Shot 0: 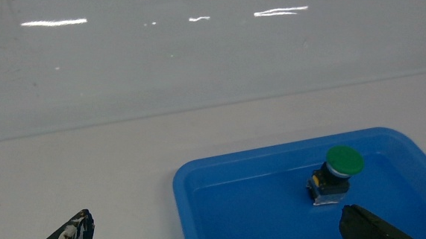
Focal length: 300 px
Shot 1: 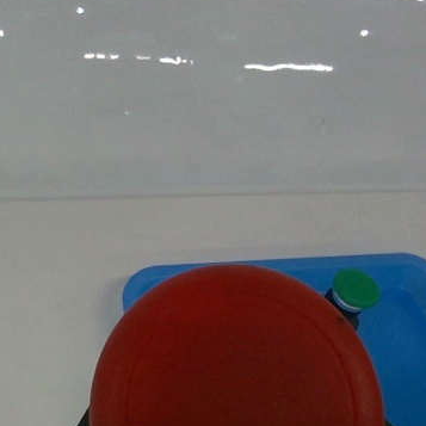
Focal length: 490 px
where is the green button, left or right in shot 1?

right

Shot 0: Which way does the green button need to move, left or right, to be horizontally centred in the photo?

left

